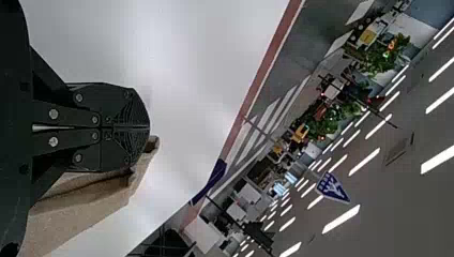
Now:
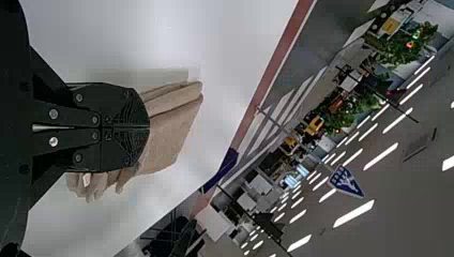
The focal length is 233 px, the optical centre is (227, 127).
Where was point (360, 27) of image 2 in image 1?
[340, 38]
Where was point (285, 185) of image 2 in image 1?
[274, 193]
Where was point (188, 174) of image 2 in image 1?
[178, 188]
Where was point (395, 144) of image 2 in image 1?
[377, 149]
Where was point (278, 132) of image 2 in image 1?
[265, 141]
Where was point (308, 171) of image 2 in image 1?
[296, 179]
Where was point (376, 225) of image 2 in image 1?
[363, 229]
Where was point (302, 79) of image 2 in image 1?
[287, 89]
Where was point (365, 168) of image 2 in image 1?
[350, 174]
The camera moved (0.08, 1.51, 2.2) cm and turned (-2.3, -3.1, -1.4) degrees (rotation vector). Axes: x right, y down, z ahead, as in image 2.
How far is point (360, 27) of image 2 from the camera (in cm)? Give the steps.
Match in image 1: (340, 38)
Lens distortion: small
Corrected for the turn = (340, 38) rotated by (2.3, 3.1, 1.4) degrees = (360, 27)
Parallax in x = 360 − 360 = 0 px, too small to triangulate
Depth ≈ 567.8 cm
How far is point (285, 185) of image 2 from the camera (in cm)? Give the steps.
Match in image 1: (274, 193)
Lens distortion: small
Corrected for the turn = (274, 193) rotated by (2.3, 3.1, 1.4) degrees = (285, 185)
Parallax in x = 285 − 285 = 0 px, too small to triangulate
Depth ≈ 944.3 cm
